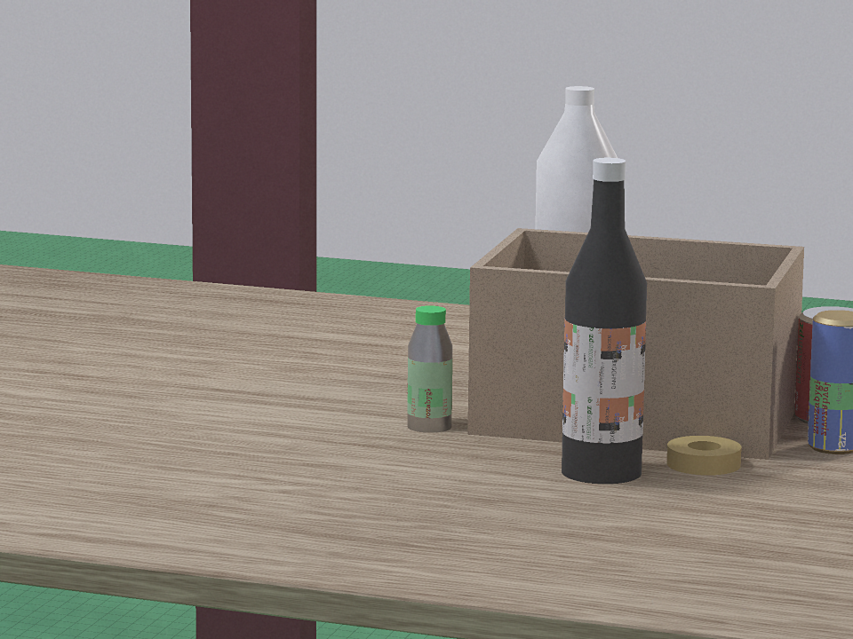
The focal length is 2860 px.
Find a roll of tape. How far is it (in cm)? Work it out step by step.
Pixel: (704, 455)
Opposite edges: (667, 455), (740, 455)
Size in the image = 740 - 667 = 73 px
Physical size ≈ 6.9 cm
Depth = focal length × physical size / size in the image = 2860 × 6.9 / 73 = 270.3 cm
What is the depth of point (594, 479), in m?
2.678
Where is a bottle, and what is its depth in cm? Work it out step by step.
Pixel: (430, 373)
Opposite edges: (429, 432), (430, 305)
Size in the image = √((430 - 429)² + (432 - 305)²) = 127 px
Physical size ≈ 12.7 cm
Depth = focal length × physical size / size in the image = 2860 × 12.7 / 127 = 286.0 cm
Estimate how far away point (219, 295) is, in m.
3.418
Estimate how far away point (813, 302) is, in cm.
740.2
